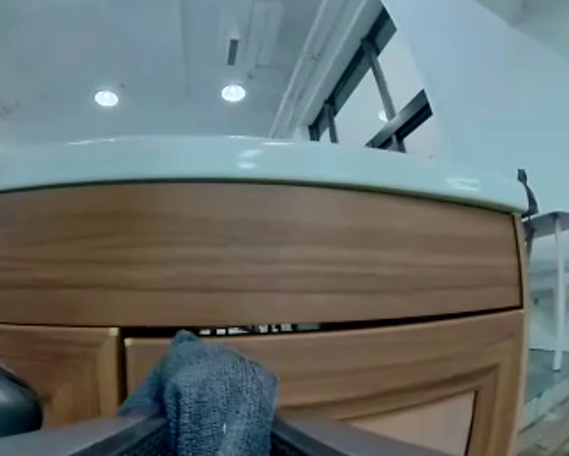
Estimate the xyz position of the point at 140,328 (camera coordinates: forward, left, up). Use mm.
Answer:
(103, 65, -45)

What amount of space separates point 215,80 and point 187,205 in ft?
21.054

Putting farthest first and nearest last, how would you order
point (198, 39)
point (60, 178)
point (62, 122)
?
1. point (62, 122)
2. point (198, 39)
3. point (60, 178)

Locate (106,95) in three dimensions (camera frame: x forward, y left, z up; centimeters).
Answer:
(500.0, 378.6, 318.7)

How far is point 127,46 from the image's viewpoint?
4.240 metres

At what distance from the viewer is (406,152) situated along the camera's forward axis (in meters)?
3.660

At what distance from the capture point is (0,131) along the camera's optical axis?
183.38 inches

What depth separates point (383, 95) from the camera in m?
3.960

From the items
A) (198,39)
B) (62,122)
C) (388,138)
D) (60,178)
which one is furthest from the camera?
(62,122)

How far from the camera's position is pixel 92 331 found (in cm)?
9.3

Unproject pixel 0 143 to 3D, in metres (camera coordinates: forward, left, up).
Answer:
(4.874, 7.646, 2.897)

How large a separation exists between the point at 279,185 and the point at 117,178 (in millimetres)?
81

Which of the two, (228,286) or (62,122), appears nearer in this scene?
(228,286)

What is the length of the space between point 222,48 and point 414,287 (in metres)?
5.976

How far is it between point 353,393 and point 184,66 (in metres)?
6.313

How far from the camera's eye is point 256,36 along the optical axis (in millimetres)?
4627

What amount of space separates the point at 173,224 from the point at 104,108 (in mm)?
7357

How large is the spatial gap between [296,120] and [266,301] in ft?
21.944

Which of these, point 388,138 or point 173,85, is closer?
point 388,138

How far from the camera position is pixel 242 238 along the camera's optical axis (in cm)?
12.6

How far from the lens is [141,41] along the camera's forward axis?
13.885 feet

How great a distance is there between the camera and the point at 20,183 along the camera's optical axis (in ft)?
0.325

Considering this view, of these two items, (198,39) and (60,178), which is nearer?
(60,178)
